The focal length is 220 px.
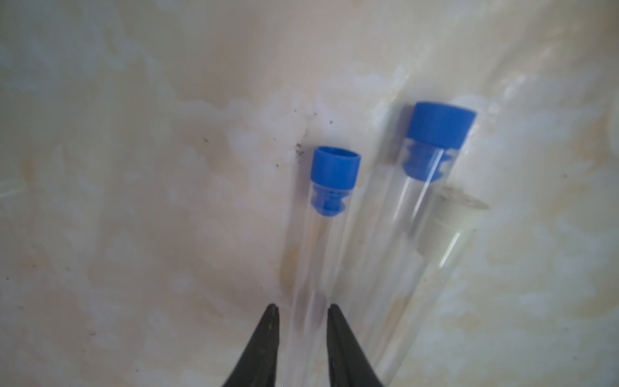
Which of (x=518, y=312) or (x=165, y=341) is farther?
(x=165, y=341)

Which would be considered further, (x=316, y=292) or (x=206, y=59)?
(x=316, y=292)

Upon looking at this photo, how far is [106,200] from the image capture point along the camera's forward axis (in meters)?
0.10

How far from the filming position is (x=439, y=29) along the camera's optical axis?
2.46 inches

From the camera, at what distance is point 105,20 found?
0.245 feet

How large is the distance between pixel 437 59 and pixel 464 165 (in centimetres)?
3.3

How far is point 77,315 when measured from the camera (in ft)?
0.44

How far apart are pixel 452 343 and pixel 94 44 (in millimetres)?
185

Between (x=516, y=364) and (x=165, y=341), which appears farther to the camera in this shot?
(x=165, y=341)

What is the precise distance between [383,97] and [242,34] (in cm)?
4.9

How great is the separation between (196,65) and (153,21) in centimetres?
1.8

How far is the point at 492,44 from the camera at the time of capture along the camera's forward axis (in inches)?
2.44

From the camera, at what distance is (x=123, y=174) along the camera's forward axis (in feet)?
0.31

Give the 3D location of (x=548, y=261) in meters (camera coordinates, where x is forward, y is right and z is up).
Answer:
(0.080, 0.092, -0.024)

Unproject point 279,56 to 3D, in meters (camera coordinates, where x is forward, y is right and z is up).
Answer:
(0.071, -0.007, 0.042)

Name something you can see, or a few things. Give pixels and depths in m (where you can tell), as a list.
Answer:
- white-stoppered tube [449,218]
- narrow blue-capped tube [321,234]
- wider blue-capped tube [432,174]: 0.068 m

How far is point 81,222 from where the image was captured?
0.11 m

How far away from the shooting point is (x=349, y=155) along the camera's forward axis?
0.249 ft
